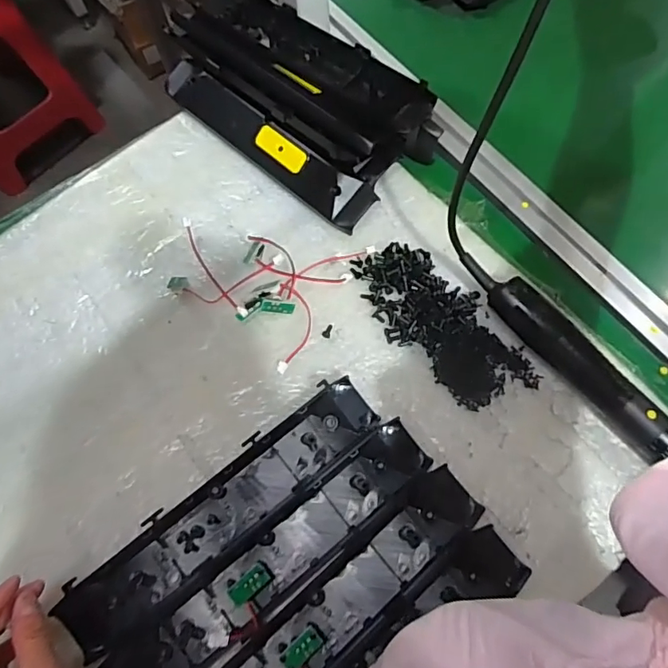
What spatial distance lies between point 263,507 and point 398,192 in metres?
0.327

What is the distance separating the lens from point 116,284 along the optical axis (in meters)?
0.493

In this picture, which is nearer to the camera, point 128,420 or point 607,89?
point 128,420

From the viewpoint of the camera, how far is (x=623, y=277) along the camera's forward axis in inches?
19.39

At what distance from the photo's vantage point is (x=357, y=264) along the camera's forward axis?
490mm

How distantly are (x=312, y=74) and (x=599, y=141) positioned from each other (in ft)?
1.015

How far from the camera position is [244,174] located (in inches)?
20.93

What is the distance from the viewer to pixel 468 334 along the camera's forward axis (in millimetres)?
459

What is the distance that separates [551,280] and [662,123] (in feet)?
0.781

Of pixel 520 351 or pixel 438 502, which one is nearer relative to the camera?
pixel 438 502

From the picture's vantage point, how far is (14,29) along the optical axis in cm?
131.7

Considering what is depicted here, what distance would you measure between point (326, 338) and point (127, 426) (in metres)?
0.187

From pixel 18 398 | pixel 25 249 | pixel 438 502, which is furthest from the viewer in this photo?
pixel 25 249

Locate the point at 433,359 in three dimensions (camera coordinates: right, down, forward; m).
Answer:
(0.088, 0.023, 0.455)

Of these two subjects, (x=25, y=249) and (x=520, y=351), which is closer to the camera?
(x=520, y=351)

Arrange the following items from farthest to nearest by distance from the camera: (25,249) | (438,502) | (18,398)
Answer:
(25,249)
(18,398)
(438,502)

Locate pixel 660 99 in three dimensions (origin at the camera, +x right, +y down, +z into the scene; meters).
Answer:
(0.352, -0.253, 0.556)

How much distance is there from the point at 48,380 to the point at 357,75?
405 mm

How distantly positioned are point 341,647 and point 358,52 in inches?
20.35

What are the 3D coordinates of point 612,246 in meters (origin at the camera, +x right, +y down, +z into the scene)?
(0.276, -0.087, 0.511)

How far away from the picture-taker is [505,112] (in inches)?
22.46

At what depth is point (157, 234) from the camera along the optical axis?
0.517m

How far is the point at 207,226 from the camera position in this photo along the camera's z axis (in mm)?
516
